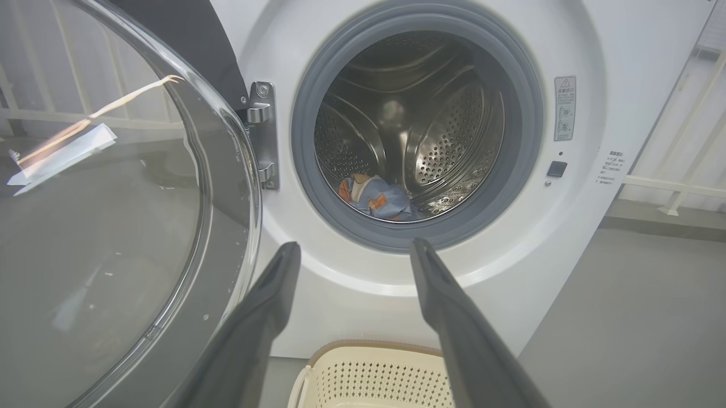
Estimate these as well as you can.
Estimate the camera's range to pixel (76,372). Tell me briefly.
17.3 cm or so.
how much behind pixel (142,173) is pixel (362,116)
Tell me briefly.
Close to 45.4 cm.
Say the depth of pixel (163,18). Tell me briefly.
About 17.7 cm from the camera.
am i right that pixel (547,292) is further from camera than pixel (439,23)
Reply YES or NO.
YES
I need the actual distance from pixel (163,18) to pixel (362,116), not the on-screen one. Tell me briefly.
Close to 48.2 cm.
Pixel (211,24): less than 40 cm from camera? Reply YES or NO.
YES
